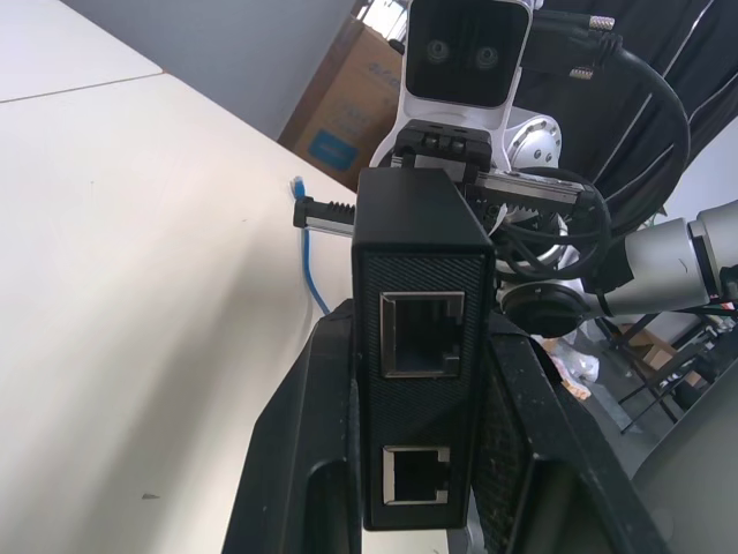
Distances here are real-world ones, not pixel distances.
Between point column 283, row 432 and point column 473, row 274, the distance is 36 mm.
The camera sees point column 443, row 293 at a depth of 71 mm.
Measured from the camera, point column 488, row 281 is 71 mm away.
Point column 474, row 269 lies at roughly 70 mm from the camera.
Of point column 509, row 98 and point column 283, row 432, the more remote from the camera is point column 509, row 98.
The estimated distance from point column 443, row 293 to point column 488, row 281 is 7 mm.
The estimated depth of point column 369, row 204 from the camera is 84 mm.
Relative to the camera, point column 473, row 274 sits at a depth of 70 mm.
